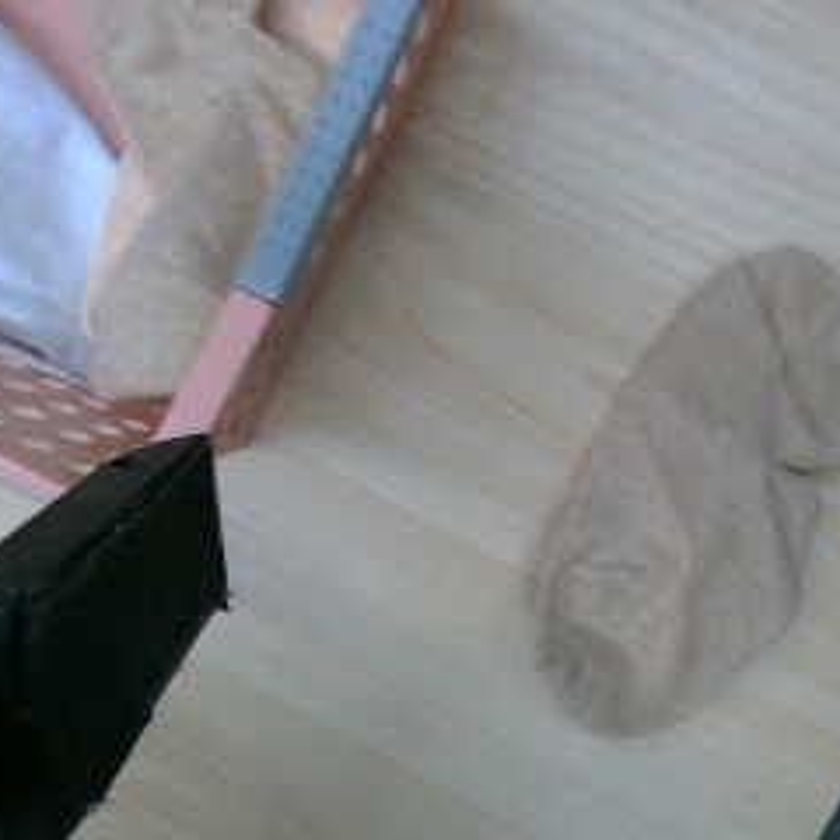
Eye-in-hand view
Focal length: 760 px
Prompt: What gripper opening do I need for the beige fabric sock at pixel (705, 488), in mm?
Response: 80 mm.

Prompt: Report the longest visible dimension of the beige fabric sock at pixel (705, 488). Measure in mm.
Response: 177 mm.

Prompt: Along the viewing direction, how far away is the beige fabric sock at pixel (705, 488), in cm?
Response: 25.5 cm.

